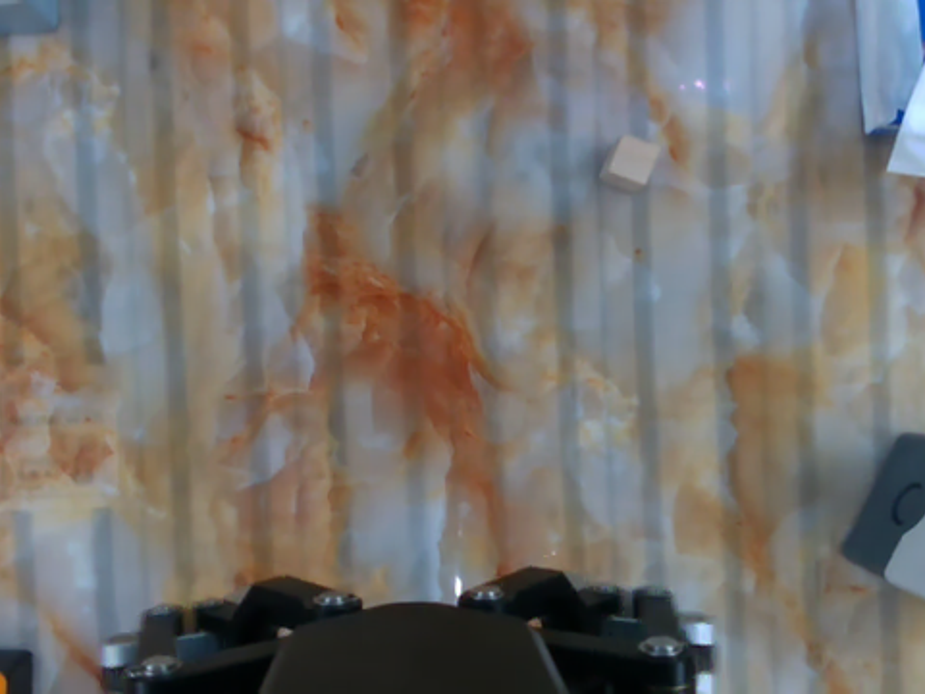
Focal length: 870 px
How much is the width of the small block near column 629, row 166? (in cm)
-> 2.3 cm
